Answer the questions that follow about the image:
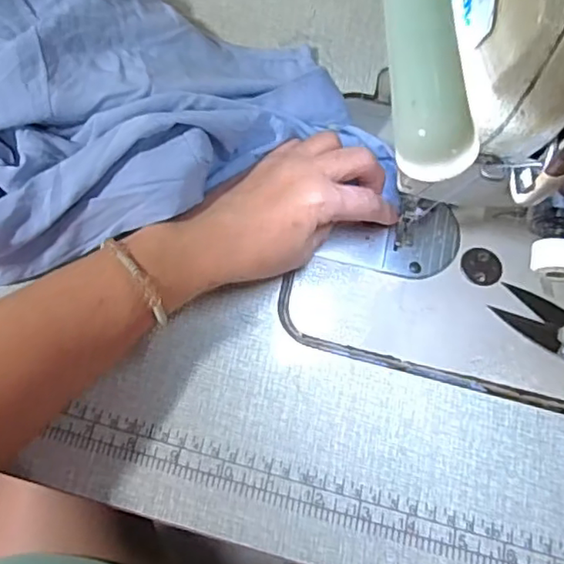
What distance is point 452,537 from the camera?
33.5 cm

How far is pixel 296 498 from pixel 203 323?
0.358 feet

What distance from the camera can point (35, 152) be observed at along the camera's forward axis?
33.5 centimetres

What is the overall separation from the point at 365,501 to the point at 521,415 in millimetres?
102

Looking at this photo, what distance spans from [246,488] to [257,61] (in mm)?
281

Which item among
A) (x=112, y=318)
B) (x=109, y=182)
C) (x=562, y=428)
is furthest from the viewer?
(x=562, y=428)

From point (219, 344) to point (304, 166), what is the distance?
0.117 m

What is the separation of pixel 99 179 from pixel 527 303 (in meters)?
0.265

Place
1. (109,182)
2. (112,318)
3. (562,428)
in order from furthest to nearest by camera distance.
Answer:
(562,428) → (109,182) → (112,318)

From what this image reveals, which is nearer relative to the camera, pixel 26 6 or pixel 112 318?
pixel 112 318

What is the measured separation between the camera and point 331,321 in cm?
36.4

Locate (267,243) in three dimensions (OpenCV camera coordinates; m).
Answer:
(-0.011, -0.023, 0.320)

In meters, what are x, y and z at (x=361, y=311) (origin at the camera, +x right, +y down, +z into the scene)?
(0.044, 0.016, 0.367)

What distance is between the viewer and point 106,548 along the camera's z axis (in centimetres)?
50.3

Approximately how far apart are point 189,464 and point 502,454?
0.174 metres

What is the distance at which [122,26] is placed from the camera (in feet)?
1.197

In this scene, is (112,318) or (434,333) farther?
(434,333)

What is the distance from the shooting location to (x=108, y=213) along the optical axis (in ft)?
1.081

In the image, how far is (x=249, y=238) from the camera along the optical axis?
0.319m

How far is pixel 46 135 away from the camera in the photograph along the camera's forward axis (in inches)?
13.59

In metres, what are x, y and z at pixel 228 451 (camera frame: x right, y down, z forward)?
(-0.034, 0.093, 0.333)

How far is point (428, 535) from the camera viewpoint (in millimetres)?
334
